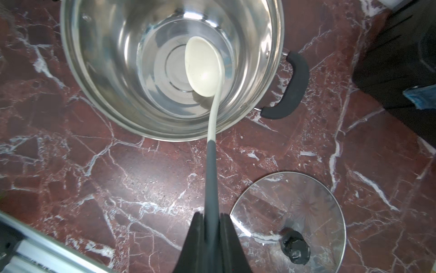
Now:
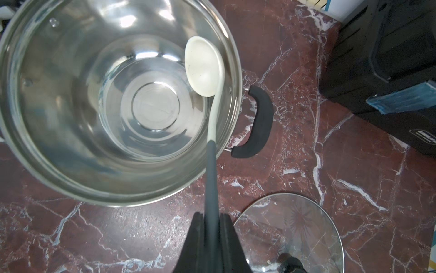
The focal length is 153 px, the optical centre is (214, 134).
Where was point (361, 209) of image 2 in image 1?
[372, 204]
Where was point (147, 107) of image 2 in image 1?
[180, 67]
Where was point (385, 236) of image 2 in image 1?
[391, 235]
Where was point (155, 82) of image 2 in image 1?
[191, 45]
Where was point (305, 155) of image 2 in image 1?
[324, 141]
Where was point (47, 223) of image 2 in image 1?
[81, 156]
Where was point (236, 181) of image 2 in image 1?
[252, 152]
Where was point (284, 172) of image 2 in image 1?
[301, 153]
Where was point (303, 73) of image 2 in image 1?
[338, 58]
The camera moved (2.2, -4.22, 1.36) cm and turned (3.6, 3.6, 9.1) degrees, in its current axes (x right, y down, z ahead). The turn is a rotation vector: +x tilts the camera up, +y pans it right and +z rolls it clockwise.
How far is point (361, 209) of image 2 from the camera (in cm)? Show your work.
In image 1: (372, 204)
Lens distortion: small, but non-square pixels can throw off triangulation
Estimated depth ≈ 32.1 cm
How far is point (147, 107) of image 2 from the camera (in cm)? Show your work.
In image 1: (180, 67)
Lens distortion: small, but non-square pixels can throw off triangulation
Estimated depth ≈ 28.5 cm
